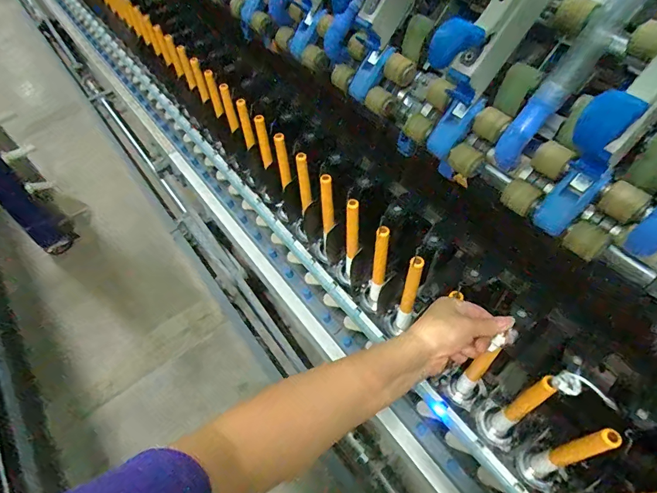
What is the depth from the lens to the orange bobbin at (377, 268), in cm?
65.2
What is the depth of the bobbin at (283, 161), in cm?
75.3
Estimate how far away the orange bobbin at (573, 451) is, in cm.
49.0
